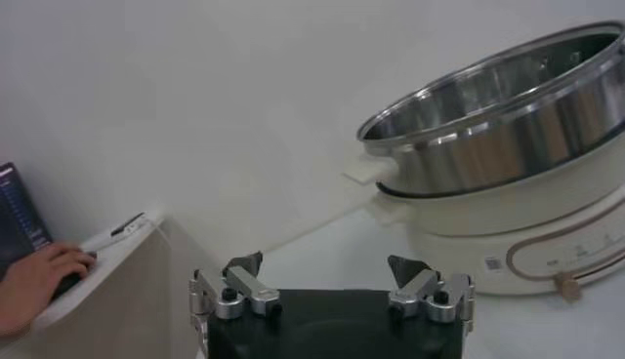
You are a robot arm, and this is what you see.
When the spot at pixel (x=380, y=193) and the spot at pixel (x=339, y=40) are compared by camera distance, the farther is the spot at pixel (x=339, y=40).
Comparing the spot at pixel (x=122, y=290) and the spot at pixel (x=481, y=172), the more distant object is the spot at pixel (x=122, y=290).
The scene depth at the spot at pixel (x=75, y=331) is 78.6 cm.
